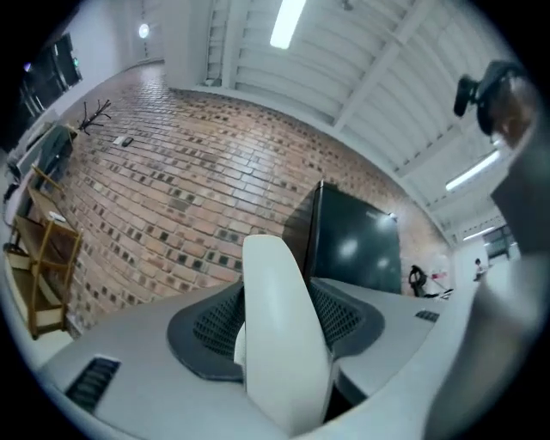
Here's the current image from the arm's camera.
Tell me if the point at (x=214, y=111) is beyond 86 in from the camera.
Nope.

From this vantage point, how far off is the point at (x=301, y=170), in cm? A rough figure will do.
The distance between the lens and the point at (x=301, y=170) is 95 cm.

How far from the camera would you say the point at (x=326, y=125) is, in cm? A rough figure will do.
The distance between the lens and the point at (x=326, y=125) is 141 cm.

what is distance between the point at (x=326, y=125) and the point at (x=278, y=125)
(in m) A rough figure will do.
From the point at (x=326, y=125) to the point at (x=278, y=125) it is 0.78 m.

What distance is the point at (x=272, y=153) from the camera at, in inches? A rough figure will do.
Looking through the camera, the point at (x=272, y=153) is about 37 in away.

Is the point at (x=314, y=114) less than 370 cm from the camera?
Yep.

